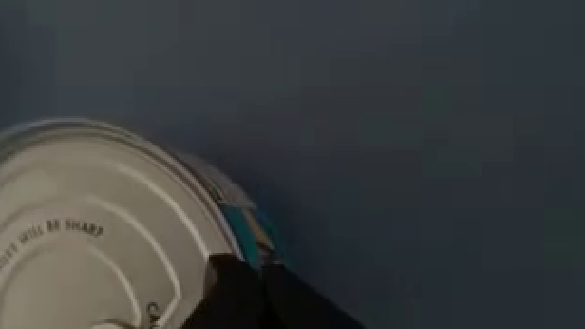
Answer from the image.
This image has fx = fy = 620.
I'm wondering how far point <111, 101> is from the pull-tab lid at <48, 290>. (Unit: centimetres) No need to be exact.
about 6 centimetres
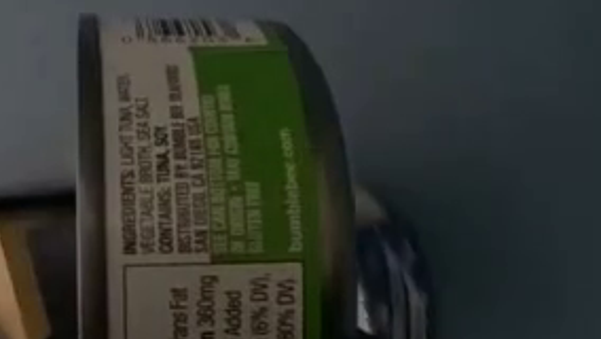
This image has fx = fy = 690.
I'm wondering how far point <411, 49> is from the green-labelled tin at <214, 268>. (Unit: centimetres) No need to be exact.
about 13 centimetres
